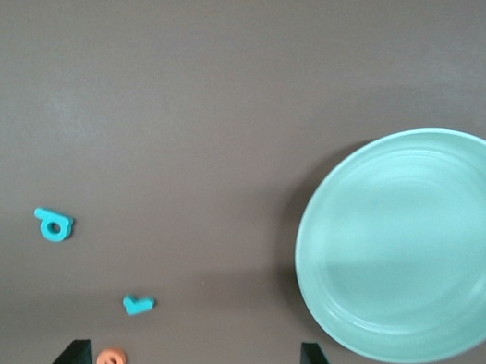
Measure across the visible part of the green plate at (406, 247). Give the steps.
Real size ≈ 19.6 cm
Edge pixels: (405, 131), (405, 363)
Apparent size = 363 − 131 = 232 px
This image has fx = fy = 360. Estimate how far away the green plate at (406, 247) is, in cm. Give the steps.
Distance from the camera = focal length × real size / apparent size = 360 × 19.6 / 232 = 30.4 cm
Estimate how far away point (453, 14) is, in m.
0.278
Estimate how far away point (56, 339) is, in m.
0.339
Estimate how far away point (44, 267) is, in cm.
32.6
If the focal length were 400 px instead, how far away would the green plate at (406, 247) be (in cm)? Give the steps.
Distance from the camera = focal length × real size / apparent size = 400 × 19.6 / 232 = 33.8 cm
